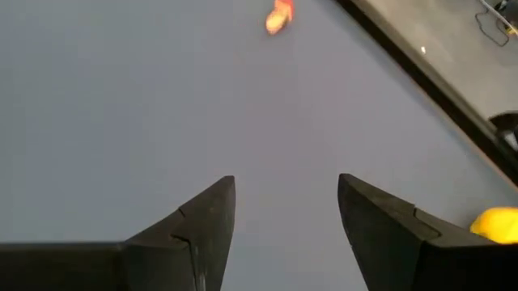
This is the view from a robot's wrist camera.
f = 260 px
Query: Would the lemon at (494,222) remain out ahead of the end effector after it moves 5 centimeters forward?
Result: Yes.
Query: sideways + vertical offset from gripper axis to the lemon at (494,222)
A rough figure will do. Reply in plain English.
Result: Aligning the claw with the lemon at (494,222) in the gripper's own frame takes 21 centimeters to the right and 10 centimeters down.
